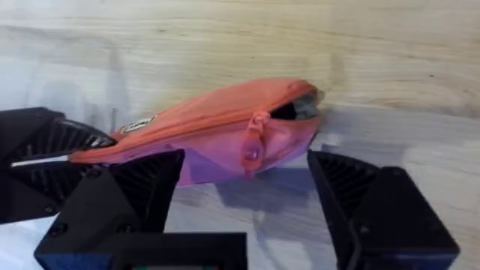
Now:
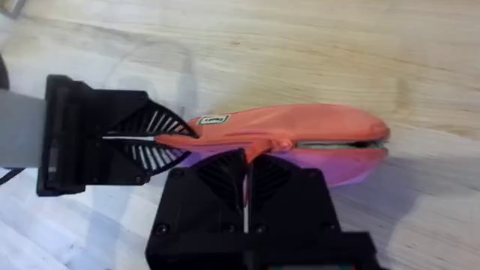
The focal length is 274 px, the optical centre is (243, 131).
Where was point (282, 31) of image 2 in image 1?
[208, 12]
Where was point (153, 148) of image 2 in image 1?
[67, 164]
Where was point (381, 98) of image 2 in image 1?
[316, 77]
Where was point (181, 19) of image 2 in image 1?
[101, 9]
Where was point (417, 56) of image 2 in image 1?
[348, 27]
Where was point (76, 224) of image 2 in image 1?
[21, 247]
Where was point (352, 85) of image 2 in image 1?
[285, 66]
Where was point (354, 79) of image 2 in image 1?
[287, 59]
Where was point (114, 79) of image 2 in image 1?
[38, 85]
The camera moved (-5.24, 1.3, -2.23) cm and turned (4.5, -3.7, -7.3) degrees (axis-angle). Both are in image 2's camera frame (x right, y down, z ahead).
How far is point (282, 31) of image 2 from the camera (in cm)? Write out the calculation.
Same point in image 1: (208, 12)
Lens distortion: small
Corrected for the turn = (208, 12) rotated by (-4.5, 3.7, 7.3) degrees = (240, 35)
Shift in x = 240 - 282 = -42 px
Pixels from centre = 240 - 243 = -3 px
Depth = (focal length × move right - pixels from centre × move ahead) / shift = (274 × (-5.24) - (-3) × (-2.23)) / (-42) = (-1435.76 - 6.69) / (-42) = -1442.45 / (-42) = 34.3 cm
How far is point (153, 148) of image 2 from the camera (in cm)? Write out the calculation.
Same point in image 1: (67, 164)
Lens distortion: small
Corrected for the turn = (67, 164) rotated by (-4.5, 3.7, 7.3) degrees = (86, 163)
Shift in x = 86 - 153 = -67 px
Pixels from centre = 86 - 243 = -157 px
Depth = (focal length × move right - pixels from centre × move ahead) / shift = (274 × (-5.24) - (-157) × (-2.23)) / (-67) = (-1435.76 - 350.11) / (-67) = -1785.87 / (-67) = 26.7 cm
